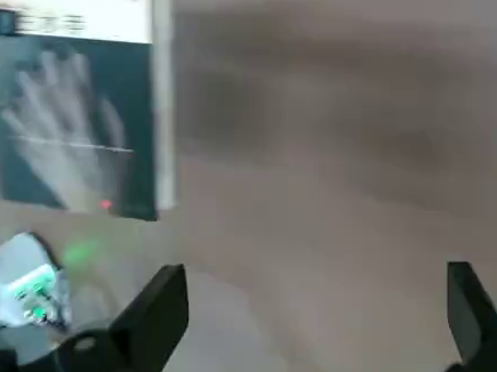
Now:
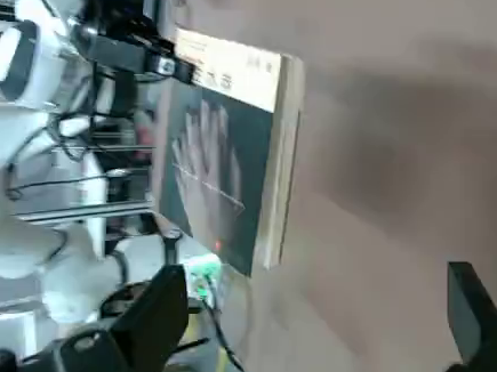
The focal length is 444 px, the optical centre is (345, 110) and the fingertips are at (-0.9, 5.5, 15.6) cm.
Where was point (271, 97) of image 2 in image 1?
[144, 28]
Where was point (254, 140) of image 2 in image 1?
[129, 80]
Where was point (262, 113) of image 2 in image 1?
[135, 47]
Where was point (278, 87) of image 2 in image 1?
[151, 15]
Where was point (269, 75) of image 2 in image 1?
[136, 5]
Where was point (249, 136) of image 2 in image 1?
[122, 76]
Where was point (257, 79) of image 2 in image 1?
[120, 11]
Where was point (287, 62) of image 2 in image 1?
out of view
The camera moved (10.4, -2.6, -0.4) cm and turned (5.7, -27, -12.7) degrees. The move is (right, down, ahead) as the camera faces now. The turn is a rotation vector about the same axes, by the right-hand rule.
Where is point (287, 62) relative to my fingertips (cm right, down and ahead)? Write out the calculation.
Same point in image 1: out of view, so can't triangulate
Depth by eye ≈ 39.0 cm
Right of the camera = (x - centre x) · depth / focal length = (287 - 345) · 39.0 / 444 = -5.1 cm
Down from the camera = (y - centre y) · depth / focal length = (62 - 110) · 39.0 / 444 = -4.2 cm
Offset = (right, down, depth) - fingertips = (-5.1, -4.2, 39.0) - (-0.9, 5.5, 15.6) = (-4.2, -9.7, 23.4) cm
Between the fingers? no
